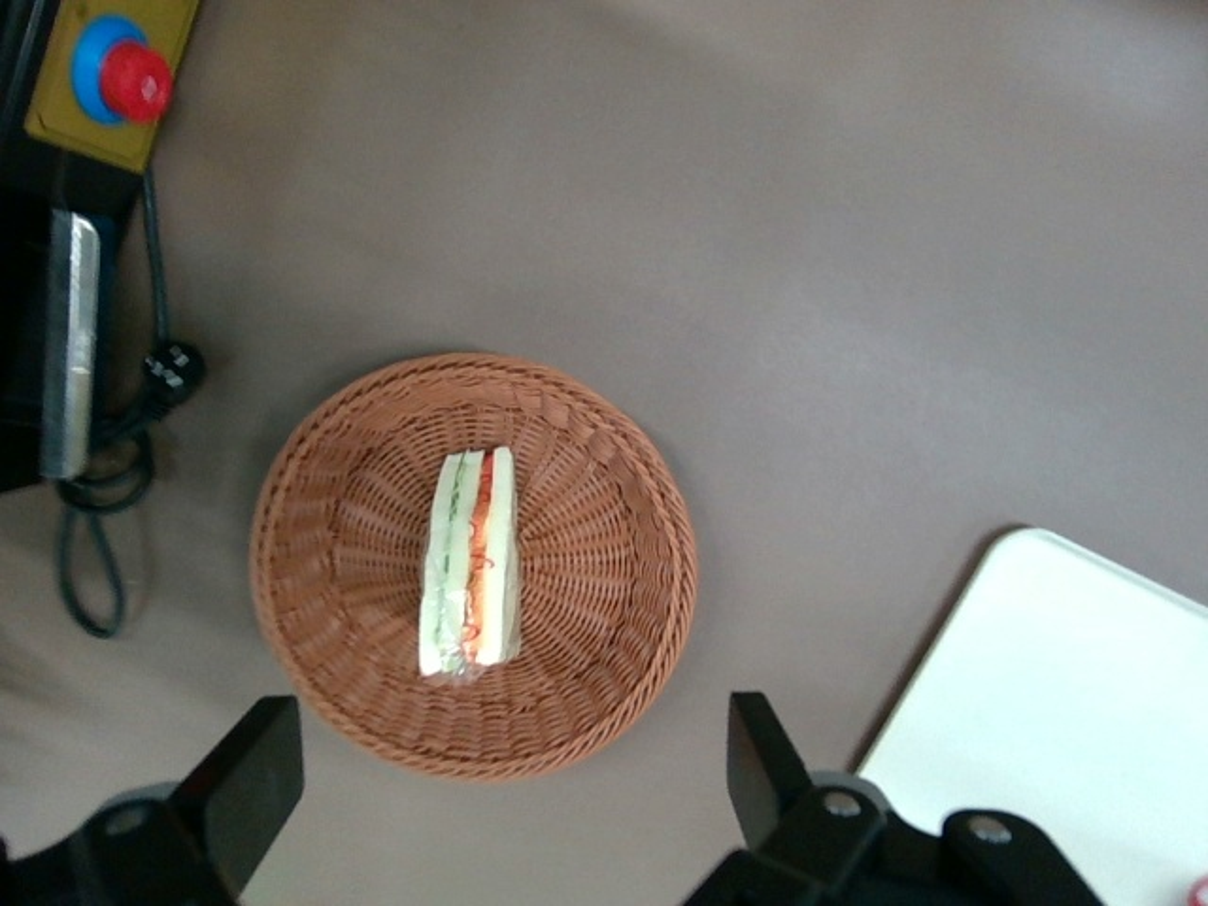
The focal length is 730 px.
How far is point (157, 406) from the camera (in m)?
0.499
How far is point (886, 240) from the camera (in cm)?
49.3
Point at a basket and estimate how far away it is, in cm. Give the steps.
Position in the image: (623, 642)
Edge pixels: (251, 567), (695, 567)
Apparent size = 695 - 251 = 444 px
Physical size ≈ 29.1 cm
Depth = focal length · physical size / apparent size = 730 · 29.1 / 444 = 47.8 cm
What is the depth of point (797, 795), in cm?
11.3
